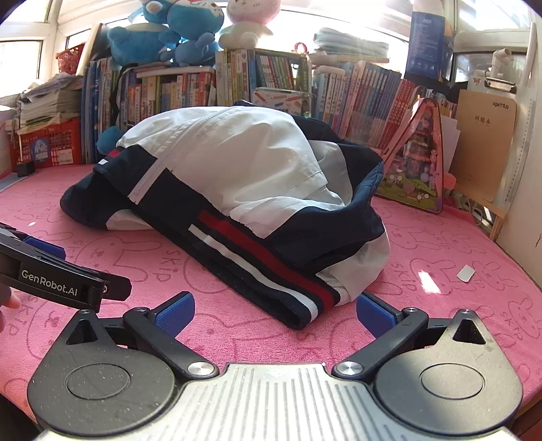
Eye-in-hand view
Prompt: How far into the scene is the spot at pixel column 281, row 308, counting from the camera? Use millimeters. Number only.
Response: 208

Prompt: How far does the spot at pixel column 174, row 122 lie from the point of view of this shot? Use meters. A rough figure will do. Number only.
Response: 0.27

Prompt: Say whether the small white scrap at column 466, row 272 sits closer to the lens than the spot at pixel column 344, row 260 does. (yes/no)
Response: No

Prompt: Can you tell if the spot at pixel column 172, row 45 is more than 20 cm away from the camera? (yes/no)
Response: Yes

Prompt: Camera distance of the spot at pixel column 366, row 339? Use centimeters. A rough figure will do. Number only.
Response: 19

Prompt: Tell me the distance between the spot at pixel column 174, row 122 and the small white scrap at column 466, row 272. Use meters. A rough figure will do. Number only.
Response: 0.44

